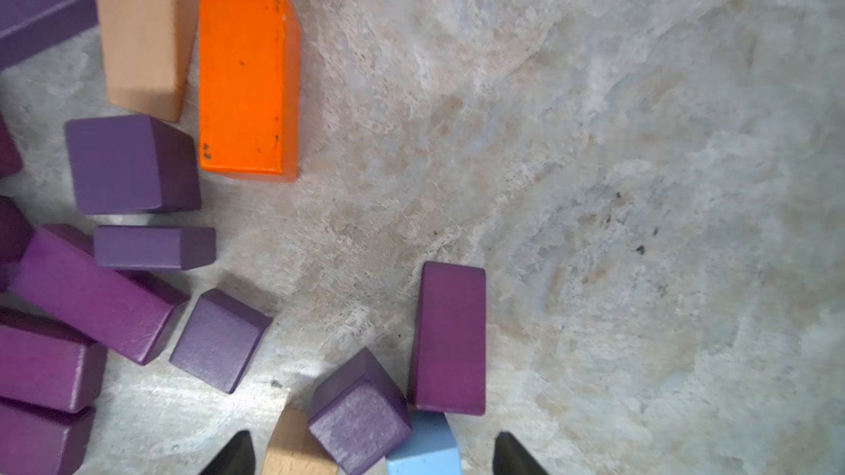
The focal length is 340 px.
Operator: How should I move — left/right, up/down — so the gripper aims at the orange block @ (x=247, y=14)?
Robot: left by 1.8in, up by 4.1in
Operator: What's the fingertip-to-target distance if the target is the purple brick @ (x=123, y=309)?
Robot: 4.5in
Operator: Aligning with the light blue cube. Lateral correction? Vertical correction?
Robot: right by 0.7in, down by 1.8in
